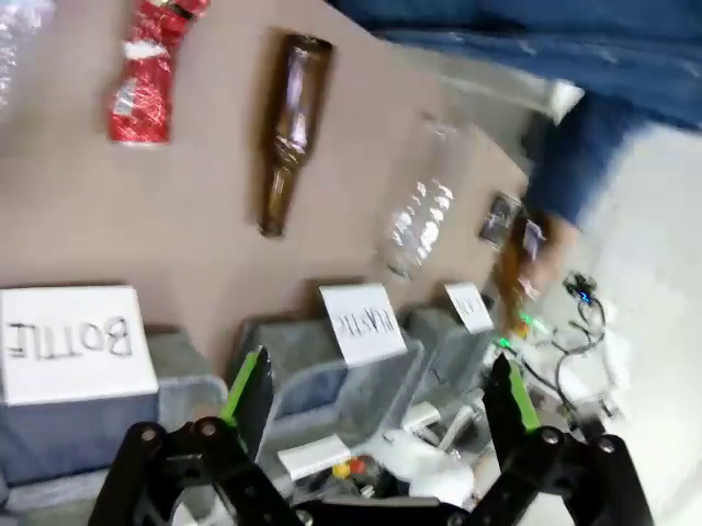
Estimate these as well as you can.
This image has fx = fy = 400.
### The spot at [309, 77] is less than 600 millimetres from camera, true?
yes

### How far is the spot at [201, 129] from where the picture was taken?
327 millimetres

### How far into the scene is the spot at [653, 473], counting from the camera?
2355 millimetres

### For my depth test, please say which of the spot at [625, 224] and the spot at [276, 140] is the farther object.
the spot at [625, 224]

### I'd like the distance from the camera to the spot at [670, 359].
2411 millimetres

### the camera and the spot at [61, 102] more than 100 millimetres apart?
yes

